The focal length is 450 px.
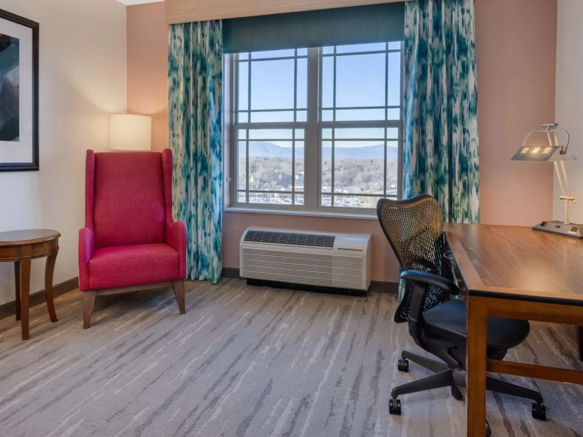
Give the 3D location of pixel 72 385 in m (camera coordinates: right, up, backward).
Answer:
(-1.13, -0.87, -2.32)

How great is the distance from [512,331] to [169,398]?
1.61 m

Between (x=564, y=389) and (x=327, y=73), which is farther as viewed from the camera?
(x=327, y=73)

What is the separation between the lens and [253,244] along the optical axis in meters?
4.18

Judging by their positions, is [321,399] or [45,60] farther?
[45,60]

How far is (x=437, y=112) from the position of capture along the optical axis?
3.71m

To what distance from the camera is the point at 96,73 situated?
14.0 feet

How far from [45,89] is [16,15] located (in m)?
0.55

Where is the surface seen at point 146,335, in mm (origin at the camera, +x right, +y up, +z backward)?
(-980, -789, -3040)

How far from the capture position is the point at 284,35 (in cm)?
413

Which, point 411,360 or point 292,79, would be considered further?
point 292,79

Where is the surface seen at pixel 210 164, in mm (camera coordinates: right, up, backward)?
(-778, 512, -4353)

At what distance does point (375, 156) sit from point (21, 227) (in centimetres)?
298

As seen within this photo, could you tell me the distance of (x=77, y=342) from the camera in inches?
114

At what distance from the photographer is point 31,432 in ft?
6.25

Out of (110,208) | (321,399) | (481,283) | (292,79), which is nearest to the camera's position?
(481,283)

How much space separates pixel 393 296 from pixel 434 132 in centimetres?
144

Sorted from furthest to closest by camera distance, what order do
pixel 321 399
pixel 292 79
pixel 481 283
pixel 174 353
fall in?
pixel 292 79, pixel 174 353, pixel 321 399, pixel 481 283

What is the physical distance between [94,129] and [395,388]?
358 centimetres

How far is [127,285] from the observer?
10.8ft

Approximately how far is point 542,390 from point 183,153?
137 inches

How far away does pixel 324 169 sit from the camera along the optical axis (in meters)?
4.31

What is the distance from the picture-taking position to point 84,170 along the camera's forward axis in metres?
4.12
